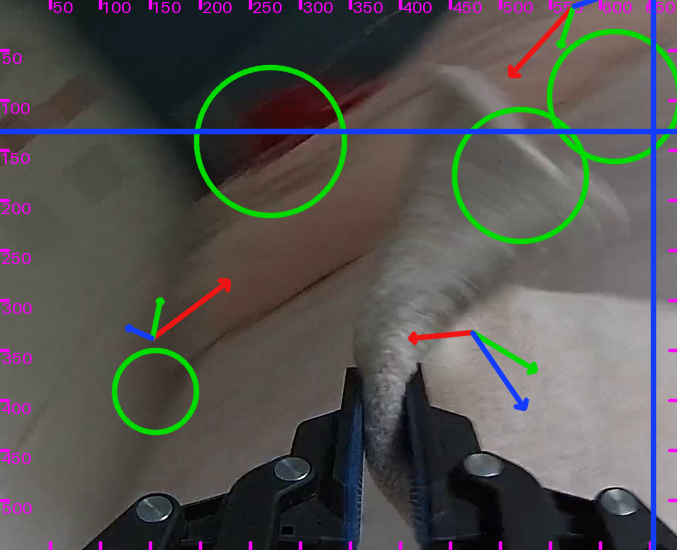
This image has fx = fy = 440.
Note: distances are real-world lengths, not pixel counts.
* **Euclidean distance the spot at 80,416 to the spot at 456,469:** 1.52 m
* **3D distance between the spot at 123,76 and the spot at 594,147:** 2.12 m
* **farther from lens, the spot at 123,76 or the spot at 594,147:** the spot at 123,76
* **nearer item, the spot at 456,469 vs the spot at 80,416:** the spot at 456,469
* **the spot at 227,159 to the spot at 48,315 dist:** 1.09 m
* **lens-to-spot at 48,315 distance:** 1.30 m
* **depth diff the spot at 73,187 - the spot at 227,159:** -0.42 m
